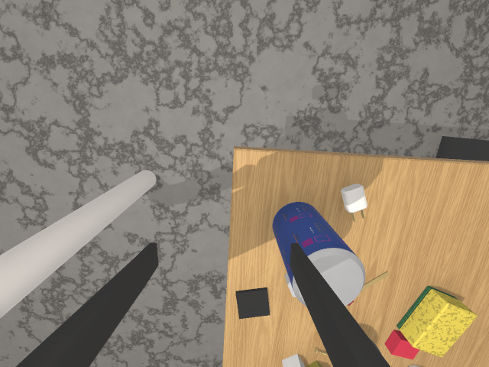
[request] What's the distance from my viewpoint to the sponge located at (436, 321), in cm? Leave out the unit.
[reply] 33
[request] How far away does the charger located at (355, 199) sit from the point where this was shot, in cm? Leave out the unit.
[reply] 30
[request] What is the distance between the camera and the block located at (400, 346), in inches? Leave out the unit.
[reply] 15
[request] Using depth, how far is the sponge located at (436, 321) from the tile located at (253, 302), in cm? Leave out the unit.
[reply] 26
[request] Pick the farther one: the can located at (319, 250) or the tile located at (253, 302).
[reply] tile
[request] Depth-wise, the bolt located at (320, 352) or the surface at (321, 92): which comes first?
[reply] bolt located at (320, 352)
